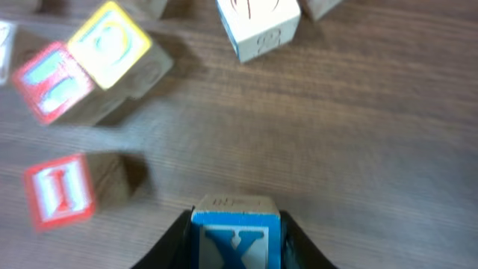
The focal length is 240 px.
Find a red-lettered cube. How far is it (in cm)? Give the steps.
Pixel: (77, 184)
Edge pixels: (68, 156), (84, 219)
Span in pixels = √((84 − 68)² + (219 − 156)²) = 65 px
Physical span ≈ 3.0 cm
Distance = focal length × physical span ÷ span in pixels = 240 × 3.0 ÷ 65 = 11.1 cm
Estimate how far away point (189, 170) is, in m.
0.134
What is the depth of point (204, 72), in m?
0.133
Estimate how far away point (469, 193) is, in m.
0.122
